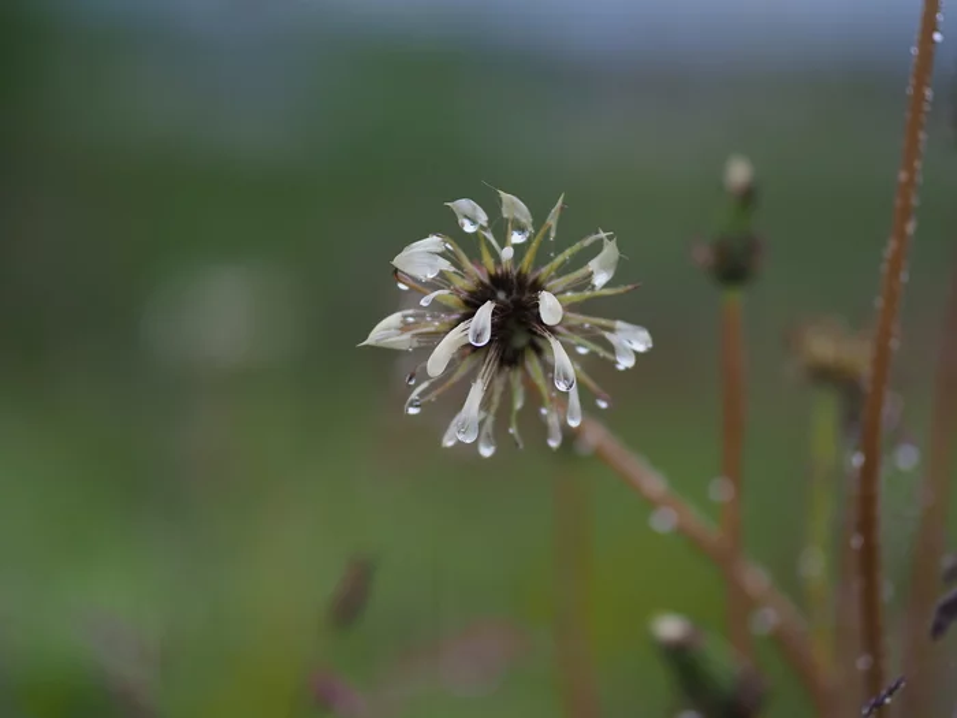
What depth does the camera see the blurred plant stalk seen at (734, 456) at? (Unit: centimetres) Roughly is fine. Tell me briefly.
Answer: 22 cm.
Please give distance of the white petal-like seed seen at (470, 413) from the blurred plant stalk seen at (734, 456). (Unit: centimetres) Roughly is fine. Tell me briefly.
Answer: Straight line: 6 cm.
What's the camera depth reading for the white petal-like seed seen at (470, 413)? (Unit: centimetres) Roughly is fine. Tell me briefly.
Answer: The camera is 17 cm from the white petal-like seed seen at (470, 413).
Depth estimate for the surface at (838, 352), please. (Unit: centimetres) Roughly is fine. Tell me briefly.
Answer: The surface at (838, 352) sits about 24 cm away.
the depth at the surface at (405, 331)? (Unit: centimetres) Roughly is fine. Tell me briefly.
Answer: About 18 cm.
Roughly how far is the surface at (507, 297) from the surface at (866, 516) in the actual scene? (Unit: centimetres) Roughly is fine. Tell me briefly.
Answer: About 5 cm apart.
the surface at (507, 297) further than 27 cm from cam
(Y/N)
Answer: N.
